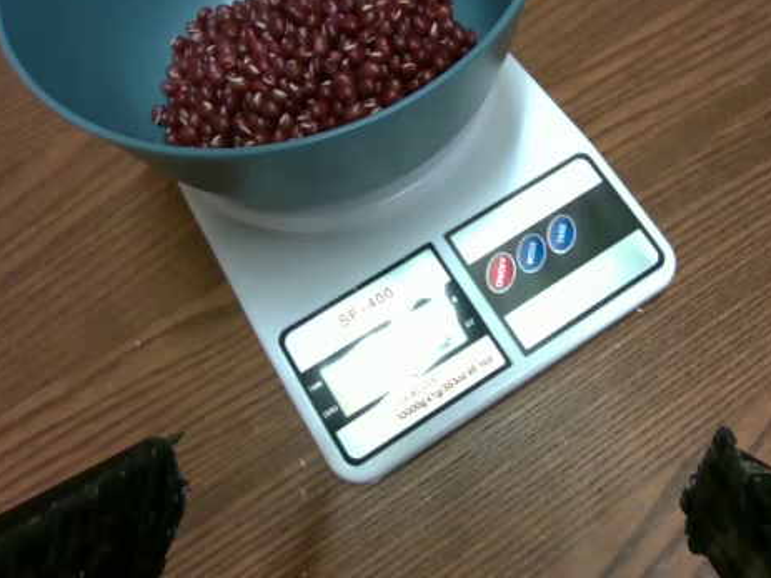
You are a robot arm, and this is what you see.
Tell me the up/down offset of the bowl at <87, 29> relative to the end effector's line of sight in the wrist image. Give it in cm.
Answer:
6.9 cm up in the wrist view.
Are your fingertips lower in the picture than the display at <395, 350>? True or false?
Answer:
True.
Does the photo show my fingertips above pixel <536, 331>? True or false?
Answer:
False.
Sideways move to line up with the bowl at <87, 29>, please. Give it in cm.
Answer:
Estimate: 12.5 cm to the left.
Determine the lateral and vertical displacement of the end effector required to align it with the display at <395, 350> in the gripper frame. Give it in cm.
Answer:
Go 1.8 cm to the left and 3.8 cm down.
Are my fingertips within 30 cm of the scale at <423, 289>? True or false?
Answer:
true
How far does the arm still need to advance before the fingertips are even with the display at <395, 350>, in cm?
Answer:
Something like 9.6 cm.
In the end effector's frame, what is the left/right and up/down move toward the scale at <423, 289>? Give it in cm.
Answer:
The alignment correction needed for the scale at <423, 289> in gripper coordinates is 0.8 cm to the left and 2.1 cm down.
